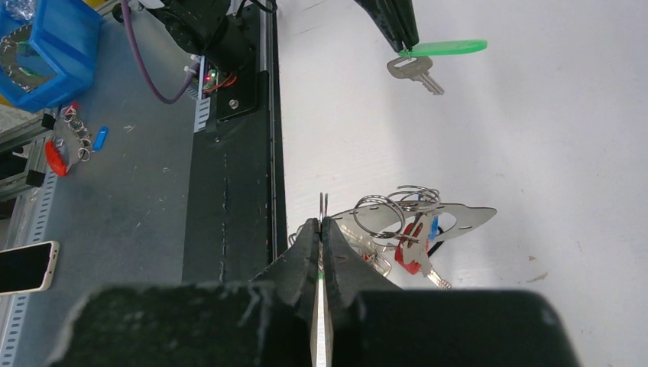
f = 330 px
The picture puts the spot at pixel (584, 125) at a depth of 0.29 m.
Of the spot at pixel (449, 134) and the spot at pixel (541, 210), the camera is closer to the spot at pixel (541, 210).
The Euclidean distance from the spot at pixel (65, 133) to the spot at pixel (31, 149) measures 0.11 m.
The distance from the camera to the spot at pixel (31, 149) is 0.68 m.
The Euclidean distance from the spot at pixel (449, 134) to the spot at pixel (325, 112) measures 0.15 m.
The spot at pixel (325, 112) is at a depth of 0.41 m.
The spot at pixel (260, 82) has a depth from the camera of 0.47 m.
